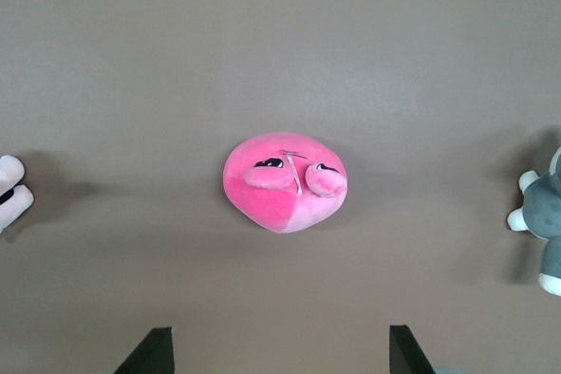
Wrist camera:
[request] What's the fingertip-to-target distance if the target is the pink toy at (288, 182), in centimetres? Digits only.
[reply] 29.5
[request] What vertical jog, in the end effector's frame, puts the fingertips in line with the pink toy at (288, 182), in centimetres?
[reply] up 4.5
